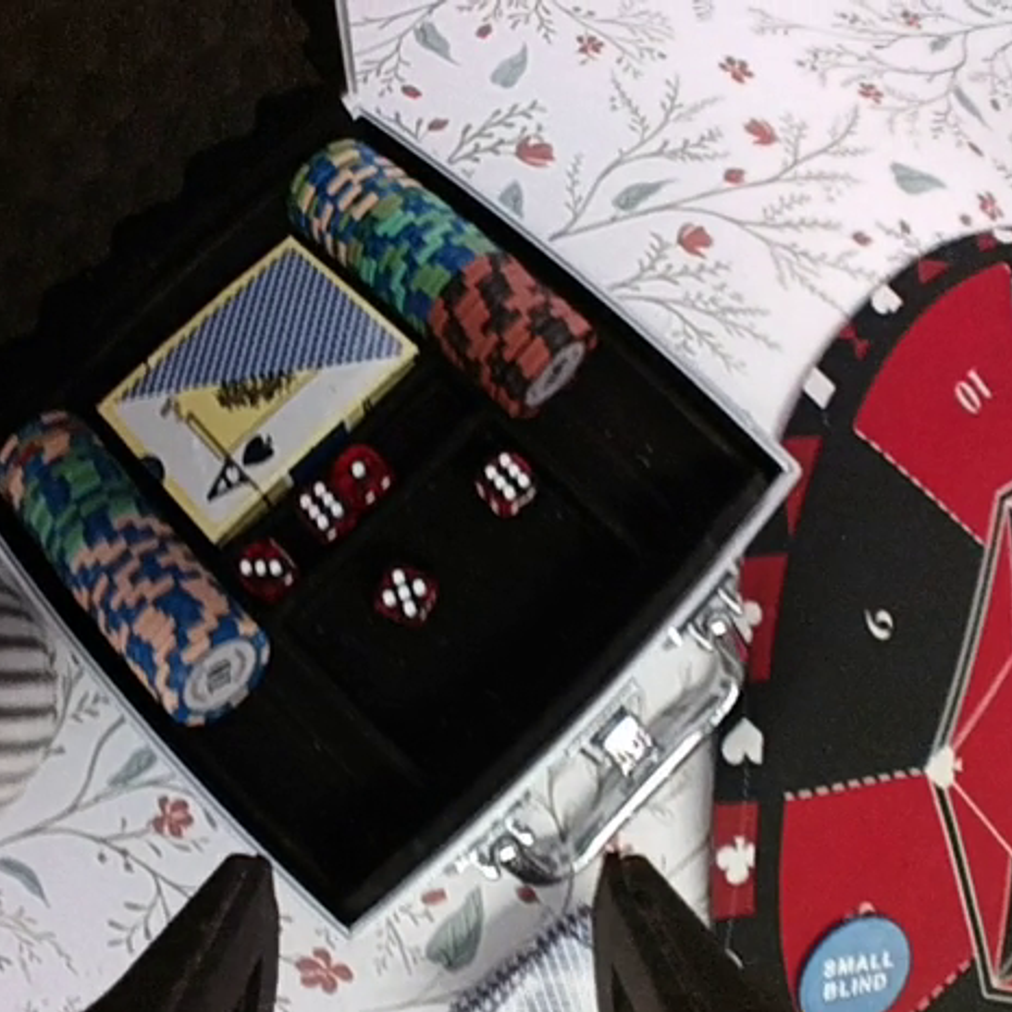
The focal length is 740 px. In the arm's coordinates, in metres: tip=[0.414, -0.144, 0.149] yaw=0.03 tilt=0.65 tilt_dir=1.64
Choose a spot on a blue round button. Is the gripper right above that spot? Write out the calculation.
Blue round button: at (854, 980)
Going straight down, the gripper lands at: (450, 771)
Gap right in the image ≈ 0.149 m
Gap up in the image ≈ -0.097 m
Image right, in the arm's axes = (cos(yaw), sin(yaw)) = (cos(0.03), sin(0.03)) = (1.000, 0.030)
Image up, in the arm's axes = (-sin(yaw), cos(yaw)) = (-0.030, 1.000)
Move = gap right × image right + gap up × image up = 0.149 × (1.000, 0.030) + (-0.097) × (-0.030, 1.000) = (0.152, -0.093) m
Goal = tip + move = (0.414, -0.144) + (0.152, -0.093) = (0.566, -0.237) m
Distance to move = √(0.152² + (-0.093)²) = 0.178 m
Lined up (within 0.02 m)? 0.178 ≥ 0.02, so no
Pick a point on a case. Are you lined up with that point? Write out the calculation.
Case: at (388, 756)
Going straight down, the gripper lands at: (450, 771)
Gap right in the image ≈ -0.019 m
Gap up in the image ≈ 0.004 m
Image right, in the arm's axes = (cos(yaw), sin(yaw)) = (cos(0.03), sin(0.03)) = (1.000, 0.030)
Image up, in the arm's axes = (-sin(yaw), cos(yaw)) = (-0.030, 1.000)
Move = gap right × image right + gap up × image up = -0.019 × (1.000, 0.030) + 0.004 × (-0.030, 1.000) = (-0.019, 0.003) m
Goal = tip + move = (0.414, -0.144) + (-0.019, 0.003) = (0.395, -0.141) m
Distance to move = √((-0.019)² + 0.003²) = 0.019 m
Lined up (within 0.02 m)? 0.019 < 0.02, so yes
